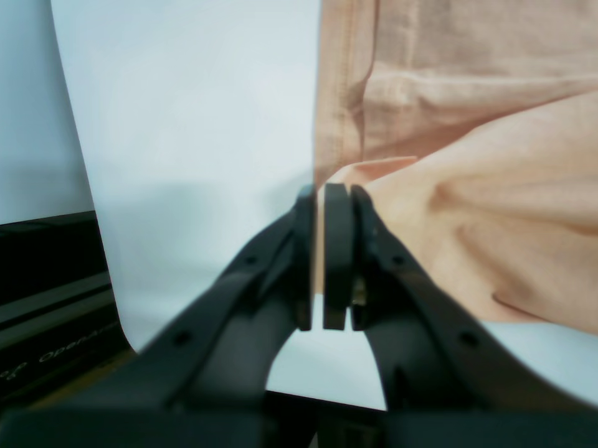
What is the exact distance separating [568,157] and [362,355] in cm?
16.4

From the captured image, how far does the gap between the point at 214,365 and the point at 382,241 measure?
5.3 centimetres

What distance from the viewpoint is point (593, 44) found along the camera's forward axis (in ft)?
0.445

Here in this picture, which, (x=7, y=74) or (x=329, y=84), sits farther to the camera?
(x=7, y=74)

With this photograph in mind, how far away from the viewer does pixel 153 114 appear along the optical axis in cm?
27.8

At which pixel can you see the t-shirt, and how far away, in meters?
[547,186], 0.142 meters

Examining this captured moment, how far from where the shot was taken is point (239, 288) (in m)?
0.076

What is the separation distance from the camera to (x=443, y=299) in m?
0.070

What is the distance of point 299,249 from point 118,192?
0.874 ft

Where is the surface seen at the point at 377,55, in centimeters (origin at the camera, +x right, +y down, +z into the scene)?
(4.4, -9.2, 18.3)

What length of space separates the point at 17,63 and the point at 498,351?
20.51 inches

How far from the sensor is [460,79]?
16.5 cm

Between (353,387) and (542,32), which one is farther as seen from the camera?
(353,387)

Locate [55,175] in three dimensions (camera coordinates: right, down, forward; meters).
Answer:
(-0.295, -0.059, 0.440)

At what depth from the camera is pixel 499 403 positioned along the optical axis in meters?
0.048

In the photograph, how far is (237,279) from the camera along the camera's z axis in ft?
0.261

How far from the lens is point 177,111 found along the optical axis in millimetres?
267

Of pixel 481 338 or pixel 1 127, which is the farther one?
pixel 1 127
